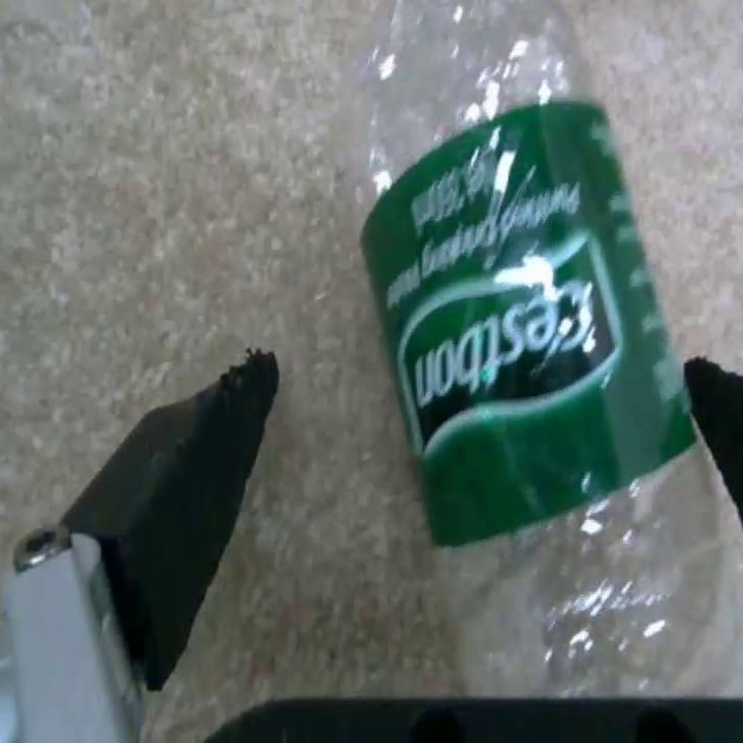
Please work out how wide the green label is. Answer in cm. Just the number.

5.2

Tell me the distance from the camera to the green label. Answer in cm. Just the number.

8.6

